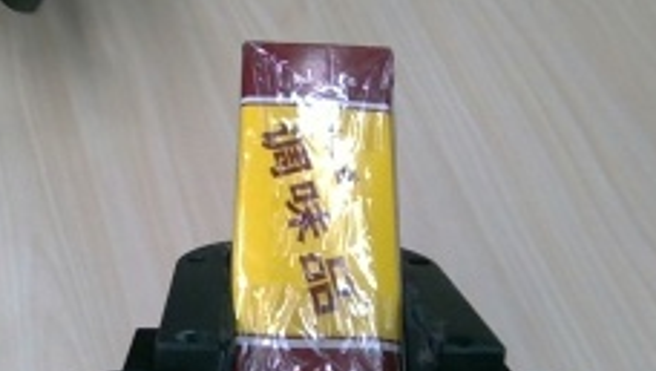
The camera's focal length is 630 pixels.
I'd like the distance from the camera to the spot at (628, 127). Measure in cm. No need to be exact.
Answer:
37 cm.
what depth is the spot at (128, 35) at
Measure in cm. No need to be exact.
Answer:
37 cm.
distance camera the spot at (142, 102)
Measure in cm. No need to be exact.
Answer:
35 cm.
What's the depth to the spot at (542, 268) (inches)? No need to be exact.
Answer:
13 in.
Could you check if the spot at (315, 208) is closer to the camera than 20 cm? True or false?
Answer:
True.
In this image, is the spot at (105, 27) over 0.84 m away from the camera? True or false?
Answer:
False.
